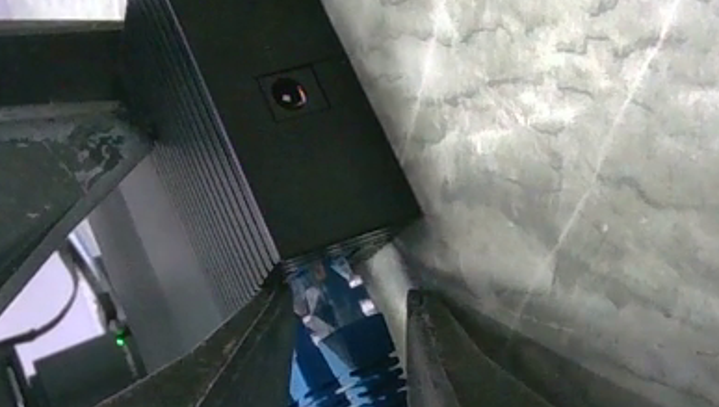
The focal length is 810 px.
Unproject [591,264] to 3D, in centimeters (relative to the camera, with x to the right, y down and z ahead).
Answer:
(3.1, 0.8, 10.5)

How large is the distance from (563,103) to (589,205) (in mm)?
13

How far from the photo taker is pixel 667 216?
0.298 feet

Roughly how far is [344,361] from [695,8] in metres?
0.094

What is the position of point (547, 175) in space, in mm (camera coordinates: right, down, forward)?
(25, -4, 108)

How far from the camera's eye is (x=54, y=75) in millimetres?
192

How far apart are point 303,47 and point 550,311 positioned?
65 mm

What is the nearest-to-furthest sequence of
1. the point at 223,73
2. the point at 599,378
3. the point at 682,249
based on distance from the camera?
the point at 682,249, the point at 599,378, the point at 223,73

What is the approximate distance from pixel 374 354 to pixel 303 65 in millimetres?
55

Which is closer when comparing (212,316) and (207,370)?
(207,370)

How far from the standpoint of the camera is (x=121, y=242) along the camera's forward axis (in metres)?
0.250

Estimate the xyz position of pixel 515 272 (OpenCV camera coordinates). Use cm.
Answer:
(2.4, 1.0, 12.2)

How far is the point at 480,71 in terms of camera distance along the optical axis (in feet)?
0.373

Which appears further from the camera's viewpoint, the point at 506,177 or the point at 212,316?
the point at 212,316

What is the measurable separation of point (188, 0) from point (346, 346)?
2.72 inches

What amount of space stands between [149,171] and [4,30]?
0.047 meters

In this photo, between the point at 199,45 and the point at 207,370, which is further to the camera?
the point at 199,45

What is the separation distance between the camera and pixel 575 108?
9.9 centimetres

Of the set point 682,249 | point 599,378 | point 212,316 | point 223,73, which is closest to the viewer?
point 682,249

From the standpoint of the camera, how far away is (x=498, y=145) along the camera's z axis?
115 mm

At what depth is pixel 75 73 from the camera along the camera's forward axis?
0.629 feet

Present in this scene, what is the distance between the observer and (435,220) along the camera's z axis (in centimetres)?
13.8

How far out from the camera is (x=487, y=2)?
10.7cm
